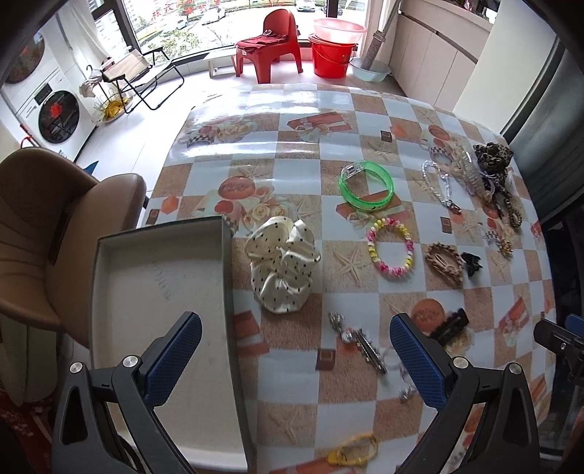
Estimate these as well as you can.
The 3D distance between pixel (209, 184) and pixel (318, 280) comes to 20.3 centimeters.
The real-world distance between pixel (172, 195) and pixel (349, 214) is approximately 25.6 centimeters.
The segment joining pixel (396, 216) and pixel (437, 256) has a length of 7.8 centimeters.
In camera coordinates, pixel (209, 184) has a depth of 29.9 centimeters.
